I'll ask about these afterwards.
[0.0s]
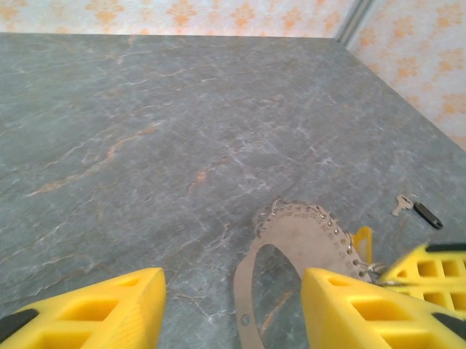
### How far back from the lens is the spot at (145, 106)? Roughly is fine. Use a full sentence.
The camera sees the spot at (145, 106) at a depth of 41 cm.

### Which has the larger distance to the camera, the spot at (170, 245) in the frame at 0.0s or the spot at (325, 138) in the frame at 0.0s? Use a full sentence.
Ranking the spot at (170, 245) in the frame at 0.0s and the spot at (325, 138) in the frame at 0.0s by depth, the farther comes out as the spot at (325, 138) in the frame at 0.0s.

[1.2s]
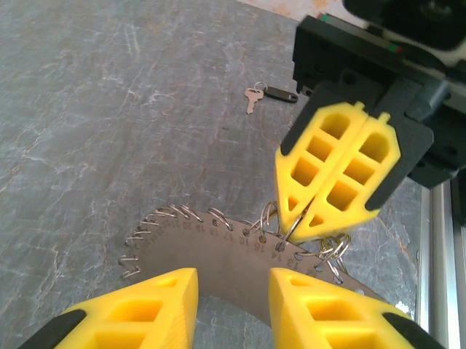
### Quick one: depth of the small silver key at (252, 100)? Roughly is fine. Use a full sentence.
In this image, the depth of the small silver key at (252, 100) is roughly 38 cm.

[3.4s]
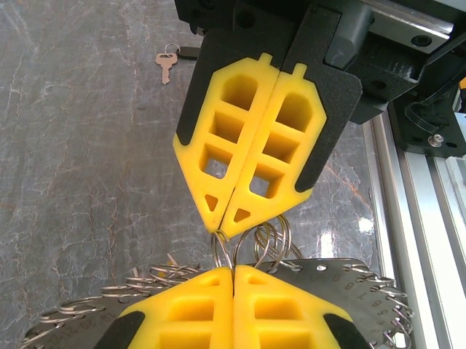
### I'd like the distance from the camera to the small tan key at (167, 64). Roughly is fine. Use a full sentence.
From the viewpoint of this photo, the small tan key at (167, 64) is 33 cm away.

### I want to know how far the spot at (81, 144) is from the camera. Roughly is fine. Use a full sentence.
The distance from the camera to the spot at (81, 144) comes out to 26 cm.

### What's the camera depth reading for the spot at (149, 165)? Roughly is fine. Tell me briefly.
The spot at (149, 165) is at a depth of 26 cm.

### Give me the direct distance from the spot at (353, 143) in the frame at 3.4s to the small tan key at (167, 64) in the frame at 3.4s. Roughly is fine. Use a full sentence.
The spot at (353, 143) in the frame at 3.4s and the small tan key at (167, 64) in the frame at 3.4s sit about 22 cm from each other.

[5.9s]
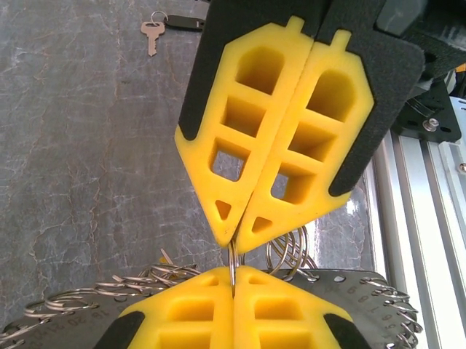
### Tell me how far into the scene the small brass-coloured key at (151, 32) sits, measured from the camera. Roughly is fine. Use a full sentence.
The small brass-coloured key at (151, 32) lies at roughly 30 cm from the camera.

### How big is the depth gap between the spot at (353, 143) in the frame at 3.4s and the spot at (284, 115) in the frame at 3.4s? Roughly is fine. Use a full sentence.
From the viewpoint, the spot at (353, 143) in the frame at 3.4s is farther than the spot at (284, 115) in the frame at 3.4s by approximately 19 cm.

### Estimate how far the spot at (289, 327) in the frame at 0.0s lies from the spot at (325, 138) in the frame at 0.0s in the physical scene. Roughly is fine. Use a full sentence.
Between the spot at (325, 138) in the frame at 0.0s and the spot at (289, 327) in the frame at 0.0s, the distance is 31 cm.

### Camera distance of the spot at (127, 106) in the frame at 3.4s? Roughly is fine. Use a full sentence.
The camera is separated from the spot at (127, 106) in the frame at 3.4s by 29 cm.

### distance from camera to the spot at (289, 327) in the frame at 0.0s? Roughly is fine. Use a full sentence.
In camera coordinates, the spot at (289, 327) in the frame at 0.0s has a depth of 28 cm.

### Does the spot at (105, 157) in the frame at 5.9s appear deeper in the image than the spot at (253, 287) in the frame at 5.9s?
Yes

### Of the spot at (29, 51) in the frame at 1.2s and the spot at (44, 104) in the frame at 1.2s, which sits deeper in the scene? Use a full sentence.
Of the spot at (29, 51) in the frame at 1.2s and the spot at (44, 104) in the frame at 1.2s, the one sitting further away is the spot at (29, 51) in the frame at 1.2s.

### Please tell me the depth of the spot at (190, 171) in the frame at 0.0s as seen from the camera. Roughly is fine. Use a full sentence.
Judging by eye, the spot at (190, 171) in the frame at 0.0s is 36 cm from the camera.

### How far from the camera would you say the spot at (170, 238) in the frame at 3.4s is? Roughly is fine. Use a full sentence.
The camera sees the spot at (170, 238) in the frame at 3.4s at a depth of 22 cm.

